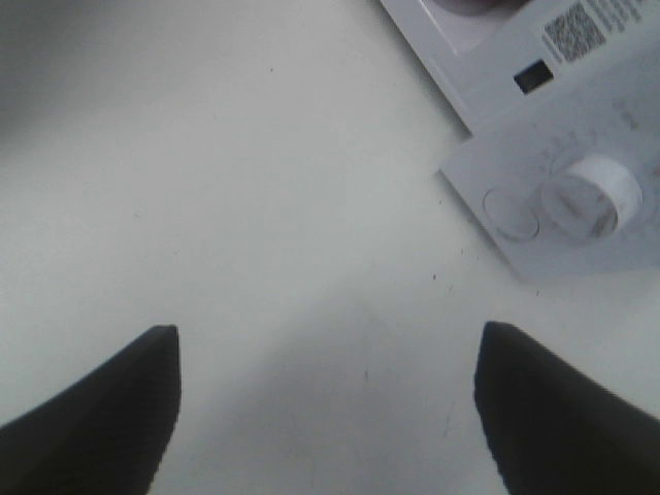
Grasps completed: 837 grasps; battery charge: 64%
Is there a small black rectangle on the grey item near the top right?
Yes, there is a small black rectangle on it.
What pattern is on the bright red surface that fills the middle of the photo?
The surface in the middle isn't red; it is a plain pale grey-white.
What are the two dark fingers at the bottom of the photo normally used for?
Gripping objects
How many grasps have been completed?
837 grasps
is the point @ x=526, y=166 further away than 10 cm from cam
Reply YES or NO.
YES
